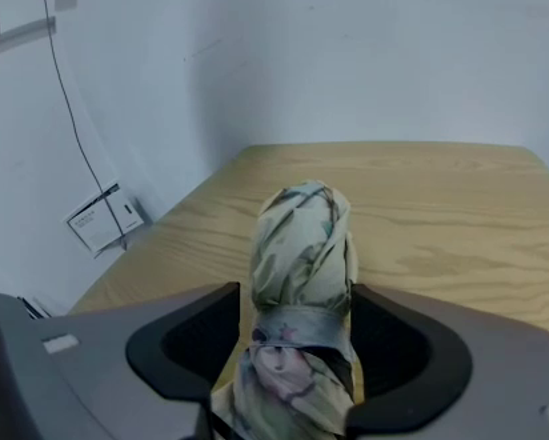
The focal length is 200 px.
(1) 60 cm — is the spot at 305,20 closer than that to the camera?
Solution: Yes.
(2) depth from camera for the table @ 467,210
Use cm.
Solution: 15.9 cm.
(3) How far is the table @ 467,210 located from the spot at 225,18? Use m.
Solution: 0.510 m.
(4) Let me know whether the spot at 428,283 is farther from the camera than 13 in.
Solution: No.
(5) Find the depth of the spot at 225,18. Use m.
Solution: 0.273 m.
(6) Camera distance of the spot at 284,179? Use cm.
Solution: 30.4 cm.
